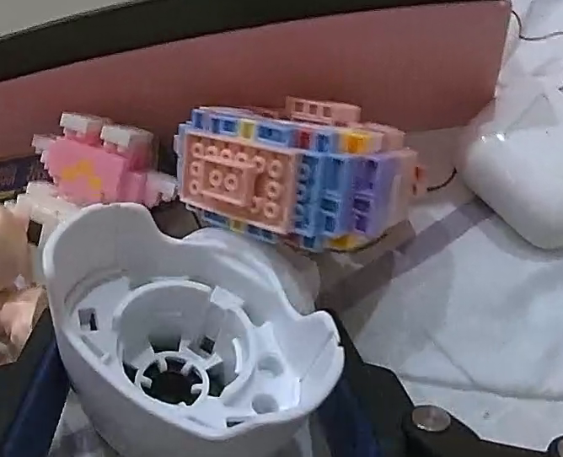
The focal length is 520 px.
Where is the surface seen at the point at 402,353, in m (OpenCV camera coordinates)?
(0.030, 0.030, 0.122)

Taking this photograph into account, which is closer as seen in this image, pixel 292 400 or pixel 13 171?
pixel 292 400

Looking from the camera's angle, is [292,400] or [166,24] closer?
[292,400]

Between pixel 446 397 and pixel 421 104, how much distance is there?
7.9 centimetres

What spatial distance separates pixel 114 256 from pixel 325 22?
7.2 centimetres

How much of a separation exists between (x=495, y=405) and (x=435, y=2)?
9.5 centimetres

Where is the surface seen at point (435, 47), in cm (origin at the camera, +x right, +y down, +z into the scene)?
(4.1, -4.5, 12.4)

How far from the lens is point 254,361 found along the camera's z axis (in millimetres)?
93

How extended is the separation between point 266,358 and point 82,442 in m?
0.063

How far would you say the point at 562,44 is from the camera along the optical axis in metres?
0.160

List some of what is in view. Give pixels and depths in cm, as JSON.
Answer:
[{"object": "white plastic shell", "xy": [196, 365], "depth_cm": 9.5}, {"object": "box", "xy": [112, 87], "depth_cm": 12.8}]

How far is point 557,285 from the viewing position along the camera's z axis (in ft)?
0.403

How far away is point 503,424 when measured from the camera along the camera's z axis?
0.109m

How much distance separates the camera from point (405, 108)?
5.62 inches

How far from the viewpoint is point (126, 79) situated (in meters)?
0.126

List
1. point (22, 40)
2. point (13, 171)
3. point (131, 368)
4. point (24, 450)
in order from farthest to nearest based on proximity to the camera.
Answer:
point (13, 171) → point (22, 40) → point (131, 368) → point (24, 450)

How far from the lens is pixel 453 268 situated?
13.0 centimetres

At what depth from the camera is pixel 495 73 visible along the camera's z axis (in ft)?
0.435
